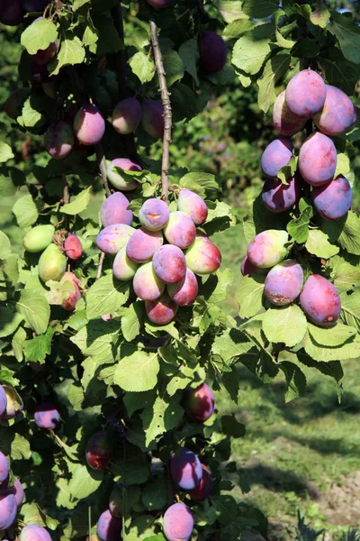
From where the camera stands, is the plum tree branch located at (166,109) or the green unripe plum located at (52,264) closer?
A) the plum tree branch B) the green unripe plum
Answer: A)
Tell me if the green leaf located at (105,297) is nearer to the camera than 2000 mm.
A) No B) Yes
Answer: B)
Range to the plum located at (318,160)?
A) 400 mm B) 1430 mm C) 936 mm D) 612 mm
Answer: C)
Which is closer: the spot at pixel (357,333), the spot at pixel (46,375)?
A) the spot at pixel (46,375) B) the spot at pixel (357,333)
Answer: B)
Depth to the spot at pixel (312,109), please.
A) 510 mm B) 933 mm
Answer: B)
